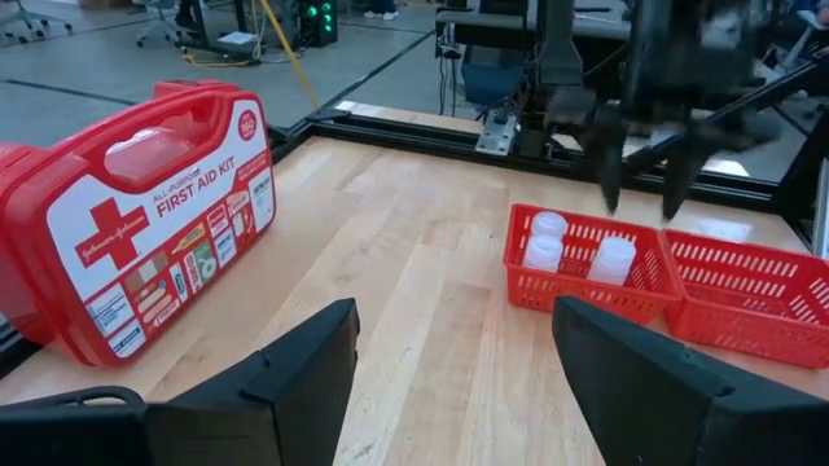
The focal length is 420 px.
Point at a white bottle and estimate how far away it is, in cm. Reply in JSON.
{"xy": [612, 264], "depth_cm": 39.3}
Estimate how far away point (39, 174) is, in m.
0.248
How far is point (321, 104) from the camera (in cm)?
311.7
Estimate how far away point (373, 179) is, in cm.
60.0
